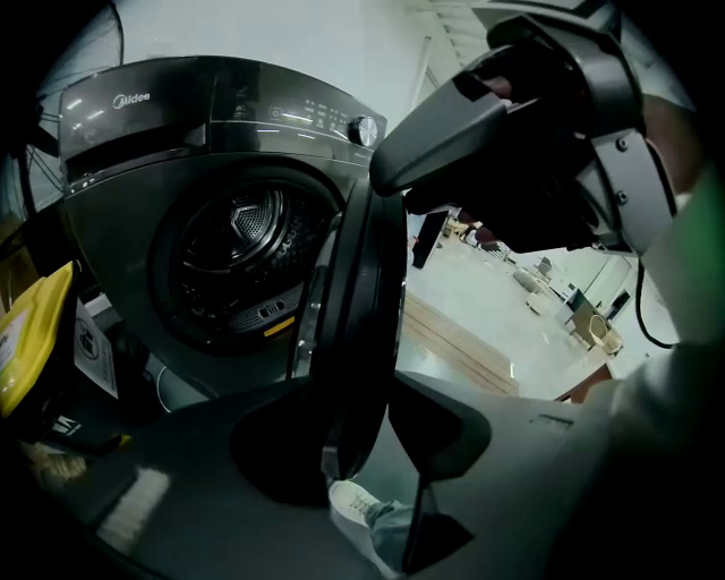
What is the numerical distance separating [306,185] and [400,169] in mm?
267

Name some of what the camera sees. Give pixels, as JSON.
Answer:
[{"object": "dark washing machine", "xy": [171, 125]}, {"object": "drum", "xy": [232, 262]}]

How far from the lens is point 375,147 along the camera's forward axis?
334mm

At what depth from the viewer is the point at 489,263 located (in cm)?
305.1

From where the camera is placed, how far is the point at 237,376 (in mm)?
400

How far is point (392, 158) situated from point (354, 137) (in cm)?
30.9

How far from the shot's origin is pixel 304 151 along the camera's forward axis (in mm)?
224

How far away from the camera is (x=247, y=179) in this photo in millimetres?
193

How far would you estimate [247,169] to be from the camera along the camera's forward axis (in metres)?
0.182

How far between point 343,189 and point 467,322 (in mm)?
1615

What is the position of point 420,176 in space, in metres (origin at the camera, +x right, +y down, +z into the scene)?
(0.027, -0.053, 0.069)

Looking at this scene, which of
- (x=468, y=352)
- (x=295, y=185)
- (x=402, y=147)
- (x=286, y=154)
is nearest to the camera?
(x=402, y=147)

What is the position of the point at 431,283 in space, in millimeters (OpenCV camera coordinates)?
(772, -65, 1847)

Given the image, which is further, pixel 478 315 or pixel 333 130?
pixel 478 315

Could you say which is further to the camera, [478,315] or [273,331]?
[478,315]

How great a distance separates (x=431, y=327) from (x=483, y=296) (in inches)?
51.52

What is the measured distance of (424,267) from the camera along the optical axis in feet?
6.888

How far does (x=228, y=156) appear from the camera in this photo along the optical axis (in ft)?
0.496
